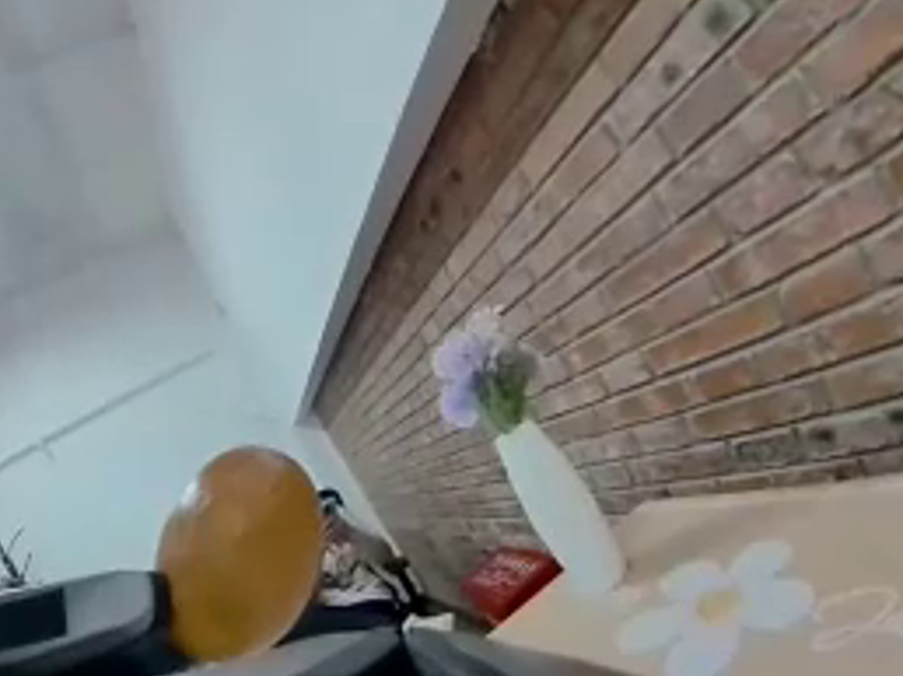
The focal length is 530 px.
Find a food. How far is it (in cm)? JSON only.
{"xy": [243, 551], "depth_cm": 18.6}
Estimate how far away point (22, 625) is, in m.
0.162
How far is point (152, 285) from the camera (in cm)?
342.1
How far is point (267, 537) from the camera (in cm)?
19.2
